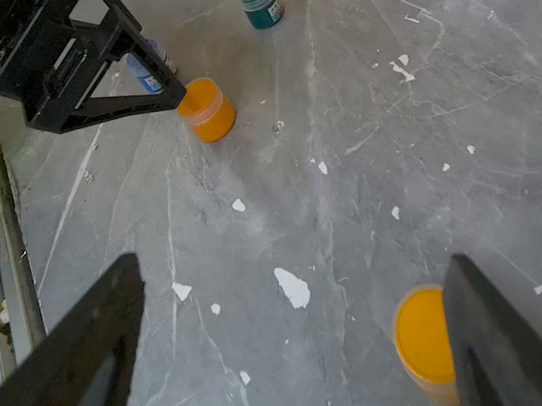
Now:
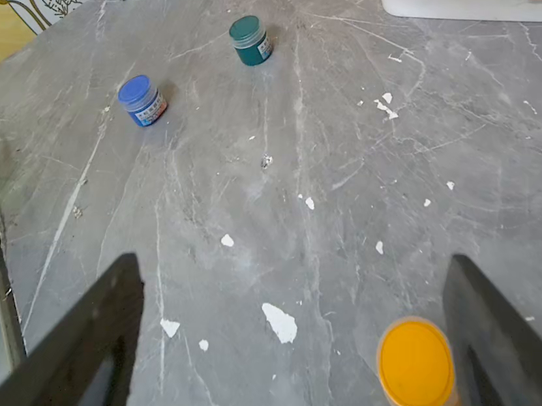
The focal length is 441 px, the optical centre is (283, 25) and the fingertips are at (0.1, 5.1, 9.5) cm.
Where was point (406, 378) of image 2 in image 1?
[422, 349]
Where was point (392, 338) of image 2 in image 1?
[409, 306]
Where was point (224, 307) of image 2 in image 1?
[236, 271]
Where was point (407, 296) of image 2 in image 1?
[425, 262]
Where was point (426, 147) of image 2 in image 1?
[445, 110]
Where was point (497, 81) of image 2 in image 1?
[522, 40]
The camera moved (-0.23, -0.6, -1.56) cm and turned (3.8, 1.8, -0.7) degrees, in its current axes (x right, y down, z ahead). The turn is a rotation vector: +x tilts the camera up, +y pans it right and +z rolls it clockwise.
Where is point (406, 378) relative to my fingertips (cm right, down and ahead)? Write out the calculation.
In image 1: (422, 349)
Lens distortion: small, but non-square pixels can throw off triangulation
Estimated depth ≈ 17.9 cm
Right of the camera ≈ 5.0 cm
Down from the camera ≈ 13.4 cm
Offset = (right, down, depth) - fingertips = (5.0, 13.4, 17.9) - (0.1, 5.1, 9.5) = (4.9, 8.3, 8.4) cm
Would closing now pinch that exact spot? no
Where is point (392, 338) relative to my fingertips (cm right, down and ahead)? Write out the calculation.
In image 1: (409, 306)
Lens distortion: small, but non-square pixels can throw off triangulation
Estimated depth ≈ 19.1 cm
Right of the camera ≈ 4.7 cm
Down from the camera ≈ 12.7 cm
Offset = (right, down, depth) - fingertips = (4.7, 12.7, 19.1) - (0.1, 5.1, 9.5) = (4.6, 7.6, 9.6) cm
Would closing now pinch that exact spot? no
